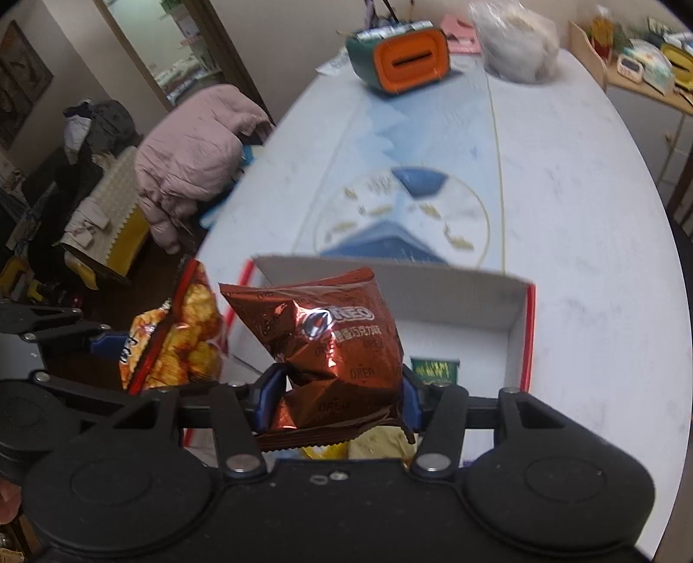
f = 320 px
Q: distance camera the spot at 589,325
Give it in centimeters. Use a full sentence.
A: The spot at 589,325 appears at a camera distance of 29.2 centimeters.
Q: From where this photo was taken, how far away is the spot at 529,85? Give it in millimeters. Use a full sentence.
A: In camera coordinates, the spot at 529,85 has a depth of 526 millimeters.
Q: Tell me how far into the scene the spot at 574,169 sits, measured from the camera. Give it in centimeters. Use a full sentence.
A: The range from the camera to the spot at 574,169 is 39.3 centimeters.
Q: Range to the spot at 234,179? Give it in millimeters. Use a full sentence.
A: The distance between the lens and the spot at 234,179 is 1076 millimeters.
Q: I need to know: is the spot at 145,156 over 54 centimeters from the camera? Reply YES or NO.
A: YES.
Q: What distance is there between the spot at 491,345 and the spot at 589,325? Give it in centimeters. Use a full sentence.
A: The distance separating the spot at 491,345 and the spot at 589,325 is roughly 13.0 centimeters.
